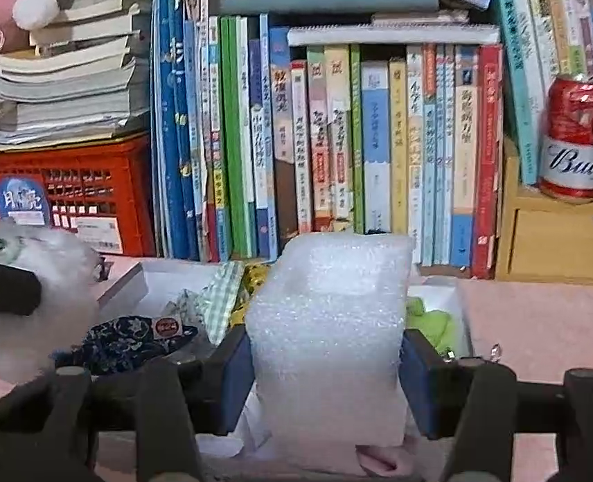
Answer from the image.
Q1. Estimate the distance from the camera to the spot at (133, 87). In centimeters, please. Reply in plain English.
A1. It's 48.1 centimeters away.

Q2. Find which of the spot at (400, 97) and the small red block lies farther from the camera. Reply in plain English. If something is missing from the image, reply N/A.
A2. N/A

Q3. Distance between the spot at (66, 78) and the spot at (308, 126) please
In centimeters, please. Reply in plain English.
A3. I'd say 26.1 centimeters.

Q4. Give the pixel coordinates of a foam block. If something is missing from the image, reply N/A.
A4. (332, 313)

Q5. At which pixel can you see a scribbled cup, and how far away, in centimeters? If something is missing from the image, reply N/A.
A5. N/A

